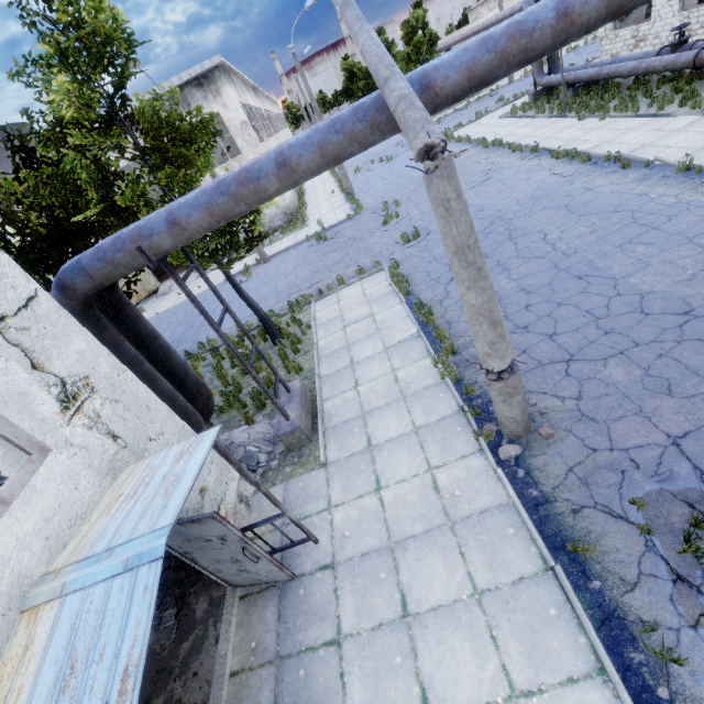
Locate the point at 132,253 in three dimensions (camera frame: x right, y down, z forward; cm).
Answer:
(-339, -152, 543)

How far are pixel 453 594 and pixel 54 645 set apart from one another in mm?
4339

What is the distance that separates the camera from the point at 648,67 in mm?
15430

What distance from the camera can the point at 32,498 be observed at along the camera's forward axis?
375 cm

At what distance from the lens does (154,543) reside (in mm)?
3150

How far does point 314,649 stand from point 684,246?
1069 centimetres

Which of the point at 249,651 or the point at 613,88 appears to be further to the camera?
the point at 613,88

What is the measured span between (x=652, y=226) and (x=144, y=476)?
12.0 metres

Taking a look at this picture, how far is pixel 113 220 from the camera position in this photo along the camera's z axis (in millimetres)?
9656

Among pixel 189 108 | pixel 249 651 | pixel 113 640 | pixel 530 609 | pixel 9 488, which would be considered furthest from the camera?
pixel 189 108

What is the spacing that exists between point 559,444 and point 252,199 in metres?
6.15

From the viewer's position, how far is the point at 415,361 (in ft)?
28.6

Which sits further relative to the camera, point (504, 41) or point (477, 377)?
point (477, 377)

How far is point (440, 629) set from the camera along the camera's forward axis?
453 centimetres

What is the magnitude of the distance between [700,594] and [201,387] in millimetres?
8801

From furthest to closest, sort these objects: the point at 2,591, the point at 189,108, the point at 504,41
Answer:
the point at 189,108
the point at 504,41
the point at 2,591

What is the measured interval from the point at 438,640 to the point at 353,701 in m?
1.27

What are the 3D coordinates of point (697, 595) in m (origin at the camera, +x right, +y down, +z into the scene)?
(3.77, 2.65, 3.83)

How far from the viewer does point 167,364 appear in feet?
25.3

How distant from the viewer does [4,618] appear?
317cm

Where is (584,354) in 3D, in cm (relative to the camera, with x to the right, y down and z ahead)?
(449, 5, 679)

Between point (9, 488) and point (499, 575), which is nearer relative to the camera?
point (9, 488)

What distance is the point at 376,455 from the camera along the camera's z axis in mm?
7031
